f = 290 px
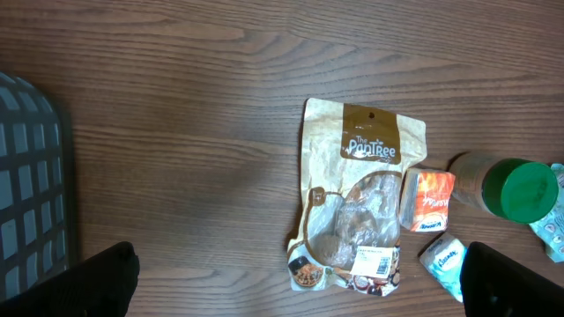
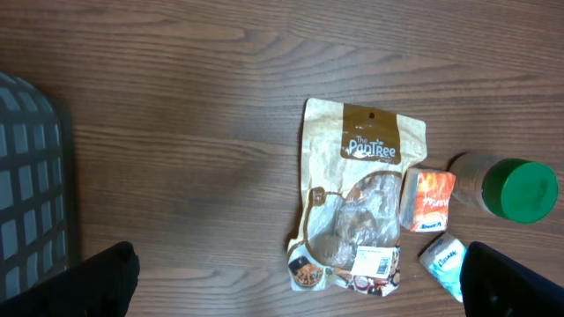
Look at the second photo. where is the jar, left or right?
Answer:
Right.
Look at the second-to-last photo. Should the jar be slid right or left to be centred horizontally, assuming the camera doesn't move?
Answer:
Left.
